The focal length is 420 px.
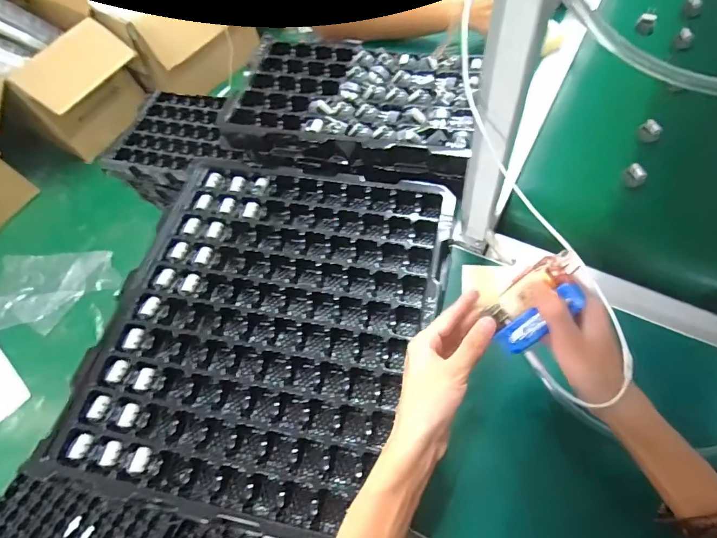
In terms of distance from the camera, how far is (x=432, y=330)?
362 millimetres

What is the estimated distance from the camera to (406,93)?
563 millimetres

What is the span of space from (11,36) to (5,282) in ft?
2.687

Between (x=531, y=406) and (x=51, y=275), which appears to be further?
(x=51, y=275)

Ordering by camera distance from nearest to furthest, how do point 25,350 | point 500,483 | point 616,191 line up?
point 500,483, point 616,191, point 25,350

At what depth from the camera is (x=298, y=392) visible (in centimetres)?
45.1

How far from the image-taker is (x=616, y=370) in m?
0.304

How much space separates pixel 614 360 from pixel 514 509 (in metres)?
0.183

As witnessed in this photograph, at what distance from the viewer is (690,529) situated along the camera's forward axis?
294 mm

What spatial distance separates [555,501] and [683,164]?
46.5 cm

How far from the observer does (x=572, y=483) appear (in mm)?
373

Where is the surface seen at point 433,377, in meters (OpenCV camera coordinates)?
(0.062, 0.087, 0.331)

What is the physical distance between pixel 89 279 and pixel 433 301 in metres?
1.457

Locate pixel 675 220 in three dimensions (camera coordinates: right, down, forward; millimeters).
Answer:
(441, -67, 538)

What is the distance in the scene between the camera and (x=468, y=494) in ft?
1.312

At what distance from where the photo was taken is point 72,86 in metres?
1.518

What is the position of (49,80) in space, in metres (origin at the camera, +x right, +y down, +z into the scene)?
(-0.985, -0.606, 1.455)

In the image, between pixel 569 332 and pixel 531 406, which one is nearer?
pixel 569 332

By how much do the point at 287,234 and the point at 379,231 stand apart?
0.116 metres

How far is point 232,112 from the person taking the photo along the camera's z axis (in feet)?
1.894

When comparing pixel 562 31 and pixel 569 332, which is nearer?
pixel 569 332

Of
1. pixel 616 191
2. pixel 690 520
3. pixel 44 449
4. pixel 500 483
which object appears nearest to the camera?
pixel 690 520

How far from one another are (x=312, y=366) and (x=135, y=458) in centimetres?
18.5
